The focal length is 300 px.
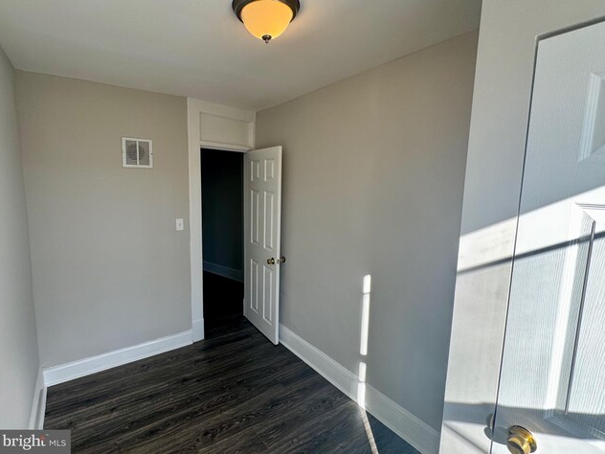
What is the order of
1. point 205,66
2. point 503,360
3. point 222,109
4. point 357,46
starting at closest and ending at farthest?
point 503,360 → point 357,46 → point 205,66 → point 222,109

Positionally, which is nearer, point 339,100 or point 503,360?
point 503,360

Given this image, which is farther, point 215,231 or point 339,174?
point 215,231

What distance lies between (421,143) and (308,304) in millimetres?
1685

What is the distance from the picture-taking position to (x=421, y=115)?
1.75 meters

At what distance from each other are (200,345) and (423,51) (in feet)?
10.1

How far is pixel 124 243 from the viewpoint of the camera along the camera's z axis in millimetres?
2644

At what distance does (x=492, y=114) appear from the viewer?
0.86m

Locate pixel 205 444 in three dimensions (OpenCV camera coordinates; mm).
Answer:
(-604, 1354, 1883)

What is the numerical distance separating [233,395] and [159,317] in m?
1.09

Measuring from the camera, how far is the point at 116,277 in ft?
8.62

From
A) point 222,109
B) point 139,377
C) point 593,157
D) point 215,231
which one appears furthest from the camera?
point 215,231

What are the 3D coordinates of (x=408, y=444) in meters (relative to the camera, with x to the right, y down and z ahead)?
(0.67, 1.37, 1.90)

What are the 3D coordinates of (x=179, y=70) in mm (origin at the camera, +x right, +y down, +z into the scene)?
(-864, -1102, 2125)

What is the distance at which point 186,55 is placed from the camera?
6.14 ft

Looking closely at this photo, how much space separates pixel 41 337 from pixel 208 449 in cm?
163

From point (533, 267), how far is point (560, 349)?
0.66 feet

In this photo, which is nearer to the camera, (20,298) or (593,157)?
(593,157)

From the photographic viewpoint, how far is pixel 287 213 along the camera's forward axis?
2.94 meters

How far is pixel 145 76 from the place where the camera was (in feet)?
7.37

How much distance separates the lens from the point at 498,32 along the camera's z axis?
837 mm

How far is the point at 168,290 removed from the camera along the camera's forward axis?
2.91 meters

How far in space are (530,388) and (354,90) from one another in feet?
6.43
